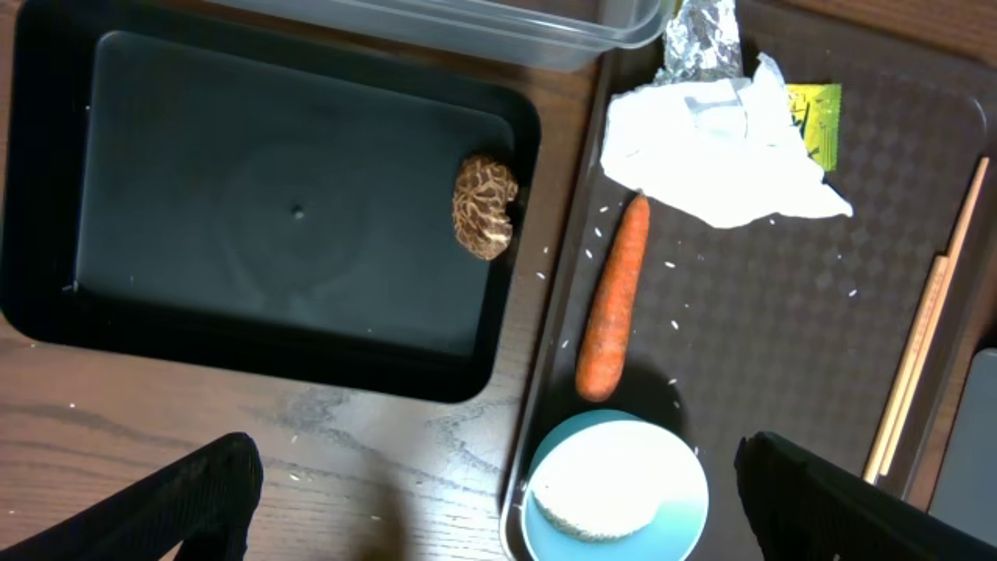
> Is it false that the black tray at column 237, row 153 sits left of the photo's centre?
No.
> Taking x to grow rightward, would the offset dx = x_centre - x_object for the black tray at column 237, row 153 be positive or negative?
Positive.
